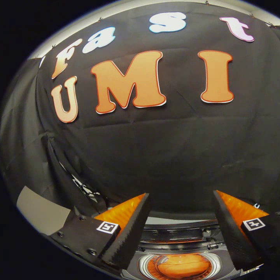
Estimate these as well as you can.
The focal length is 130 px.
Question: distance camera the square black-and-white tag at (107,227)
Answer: 0.070 m

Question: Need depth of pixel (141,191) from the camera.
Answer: 0.921 m

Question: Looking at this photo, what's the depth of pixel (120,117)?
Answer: 0.670 m

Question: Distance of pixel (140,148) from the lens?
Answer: 0.722 m

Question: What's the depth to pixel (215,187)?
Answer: 0.697 m

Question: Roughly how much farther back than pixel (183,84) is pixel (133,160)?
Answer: 0.267 m

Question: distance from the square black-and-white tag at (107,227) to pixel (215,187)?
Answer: 0.872 m

